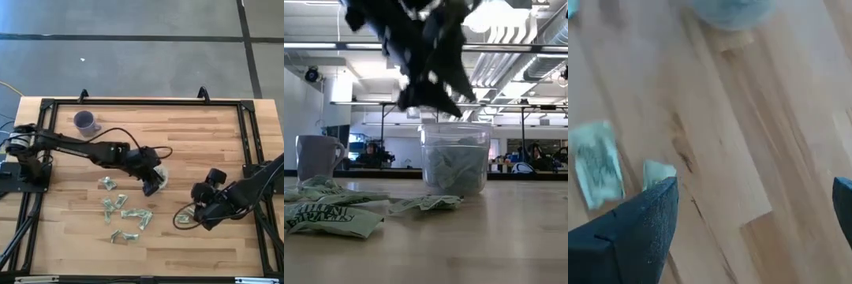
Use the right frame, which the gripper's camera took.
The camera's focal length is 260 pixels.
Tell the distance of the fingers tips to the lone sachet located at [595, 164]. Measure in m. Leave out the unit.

0.138

